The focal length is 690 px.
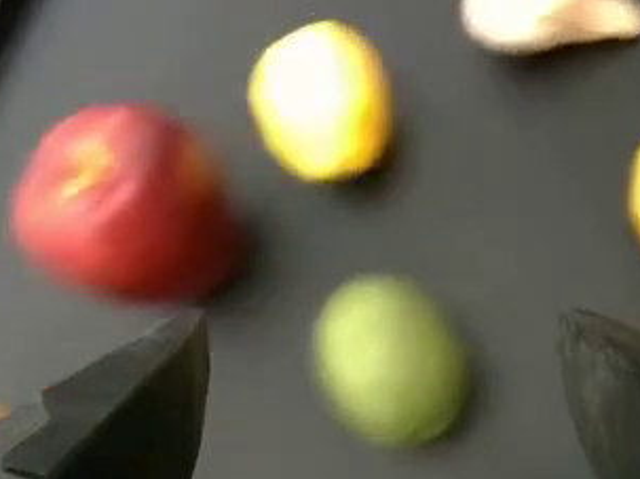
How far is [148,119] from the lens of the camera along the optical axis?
0.251 metres

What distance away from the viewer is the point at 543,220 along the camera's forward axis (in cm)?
25.7

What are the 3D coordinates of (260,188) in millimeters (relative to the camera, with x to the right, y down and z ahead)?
(-27, -23, 309)

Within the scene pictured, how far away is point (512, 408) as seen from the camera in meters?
0.241

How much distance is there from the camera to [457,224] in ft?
0.885

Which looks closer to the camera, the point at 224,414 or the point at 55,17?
the point at 224,414

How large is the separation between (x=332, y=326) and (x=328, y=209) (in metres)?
0.074

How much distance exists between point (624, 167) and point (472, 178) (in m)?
0.056

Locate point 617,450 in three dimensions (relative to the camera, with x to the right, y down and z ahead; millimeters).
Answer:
(39, 28, 90)

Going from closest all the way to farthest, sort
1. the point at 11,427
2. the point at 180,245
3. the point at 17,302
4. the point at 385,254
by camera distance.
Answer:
the point at 11,427 → the point at 180,245 → the point at 385,254 → the point at 17,302

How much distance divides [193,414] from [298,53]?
0.199 meters

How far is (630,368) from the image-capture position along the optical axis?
85 mm

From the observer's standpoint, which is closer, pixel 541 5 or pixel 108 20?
pixel 541 5

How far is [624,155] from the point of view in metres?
0.253

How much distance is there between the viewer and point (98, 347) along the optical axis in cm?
31.5

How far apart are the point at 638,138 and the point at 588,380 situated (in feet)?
0.607

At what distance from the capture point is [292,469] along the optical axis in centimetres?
26.4

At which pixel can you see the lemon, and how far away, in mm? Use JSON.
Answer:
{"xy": [324, 98], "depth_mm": 261}
